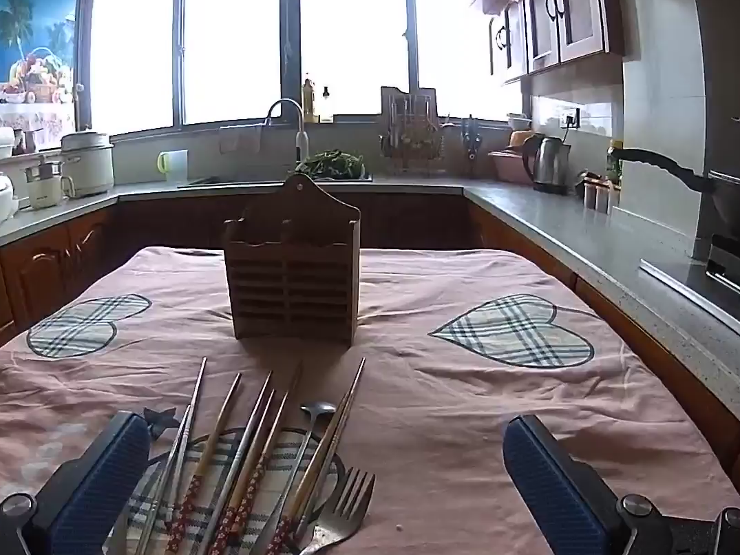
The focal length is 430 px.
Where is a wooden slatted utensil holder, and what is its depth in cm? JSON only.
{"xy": [294, 246], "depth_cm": 45.5}
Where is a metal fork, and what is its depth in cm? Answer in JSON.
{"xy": [343, 514], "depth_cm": 24.3}
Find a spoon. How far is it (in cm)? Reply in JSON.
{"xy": [316, 411], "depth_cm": 35.5}
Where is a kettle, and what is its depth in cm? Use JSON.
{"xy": [550, 178], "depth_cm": 146.6}
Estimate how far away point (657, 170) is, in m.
0.732
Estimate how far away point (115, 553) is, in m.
0.194
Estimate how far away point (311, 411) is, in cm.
35.5
